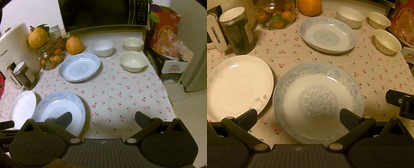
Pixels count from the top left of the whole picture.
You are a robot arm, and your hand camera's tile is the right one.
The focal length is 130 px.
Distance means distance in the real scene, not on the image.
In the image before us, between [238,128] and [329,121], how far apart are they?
18.3cm

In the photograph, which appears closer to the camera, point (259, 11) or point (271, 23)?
point (259, 11)

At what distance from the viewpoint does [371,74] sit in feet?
1.031

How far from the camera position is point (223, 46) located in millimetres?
263

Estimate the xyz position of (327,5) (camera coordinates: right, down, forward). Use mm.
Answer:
(82, -342, 479)

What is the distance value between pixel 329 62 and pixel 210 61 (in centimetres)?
34.0

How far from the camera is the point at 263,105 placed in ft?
0.723

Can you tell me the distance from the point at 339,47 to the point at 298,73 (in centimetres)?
15.3

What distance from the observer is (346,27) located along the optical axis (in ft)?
1.241

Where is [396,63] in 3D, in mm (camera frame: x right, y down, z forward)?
(289, -64, 351)

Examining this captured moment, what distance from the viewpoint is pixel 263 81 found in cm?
25.2

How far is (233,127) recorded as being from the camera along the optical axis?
72mm

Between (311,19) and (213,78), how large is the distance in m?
0.341

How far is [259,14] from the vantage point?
31.6 centimetres

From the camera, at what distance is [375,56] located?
354 mm

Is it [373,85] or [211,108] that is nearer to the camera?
[211,108]

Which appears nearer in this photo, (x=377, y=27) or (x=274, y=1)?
(x=274, y=1)

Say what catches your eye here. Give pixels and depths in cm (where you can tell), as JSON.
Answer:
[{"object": "dark jar", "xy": [236, 31], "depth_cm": 24.0}, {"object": "white bowl", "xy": [349, 17]}, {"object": "plain white plate", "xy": [237, 87], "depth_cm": 24.8}]
